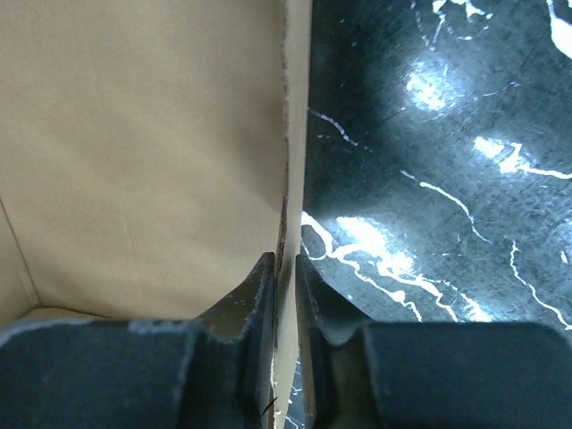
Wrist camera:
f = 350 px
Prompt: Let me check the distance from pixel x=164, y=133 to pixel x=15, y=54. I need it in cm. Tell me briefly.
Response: About 7.8 cm apart.

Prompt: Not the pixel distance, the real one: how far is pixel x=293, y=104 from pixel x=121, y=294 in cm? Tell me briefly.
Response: roughly 16.2 cm

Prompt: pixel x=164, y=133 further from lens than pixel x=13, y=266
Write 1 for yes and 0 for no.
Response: 0

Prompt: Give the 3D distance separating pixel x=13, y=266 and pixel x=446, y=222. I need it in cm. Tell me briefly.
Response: Somewhere around 25.2 cm.

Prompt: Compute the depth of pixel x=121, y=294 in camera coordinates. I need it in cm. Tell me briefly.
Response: 21.8 cm or so.

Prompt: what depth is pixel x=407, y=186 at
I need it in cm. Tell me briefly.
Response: It's about 15.4 cm away.

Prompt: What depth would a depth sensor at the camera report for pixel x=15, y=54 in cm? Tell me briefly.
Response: I'd estimate 16.2 cm.

